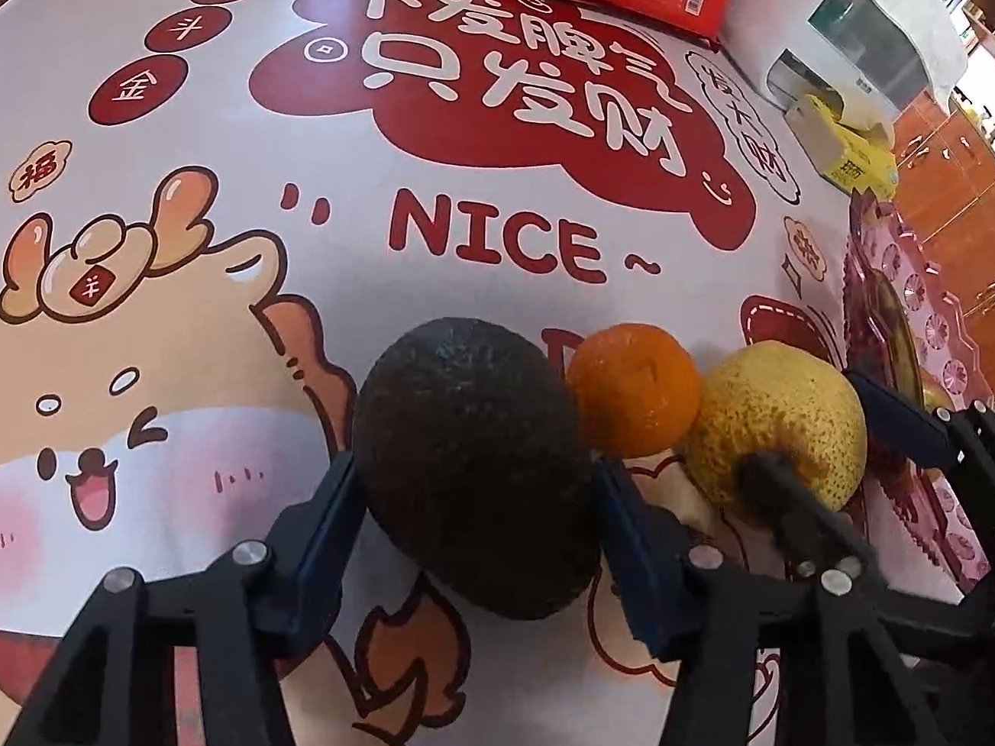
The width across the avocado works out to five centimetres.
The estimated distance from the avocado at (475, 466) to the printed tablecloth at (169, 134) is nineteen centimetres.
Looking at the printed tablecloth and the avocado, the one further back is the printed tablecloth.
